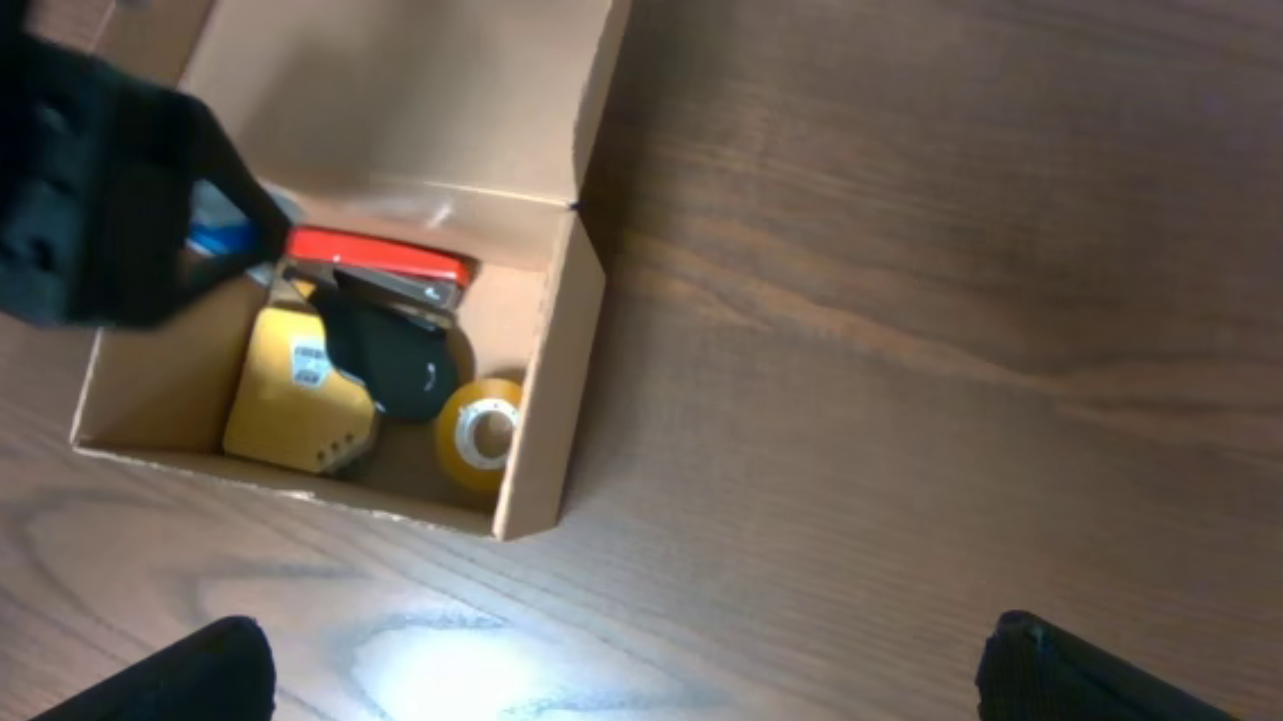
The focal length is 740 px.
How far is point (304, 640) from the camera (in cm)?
38.4
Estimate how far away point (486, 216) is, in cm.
32.2
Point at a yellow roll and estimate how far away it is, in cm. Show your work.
Location: (490, 397)
Edge pixels: (459, 483), (489, 379)
Size in the image = sqrt((489 - 459)^2 + (483 - 379)^2) = 108 px
Physical size ≈ 5.5 cm
Distance from the camera = focal length * physical size / size in the image = 740 * 5.5 / 108 = 37.7 cm
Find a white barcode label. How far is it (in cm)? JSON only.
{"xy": [309, 350], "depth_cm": 38.4}
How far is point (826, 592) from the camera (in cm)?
35.6
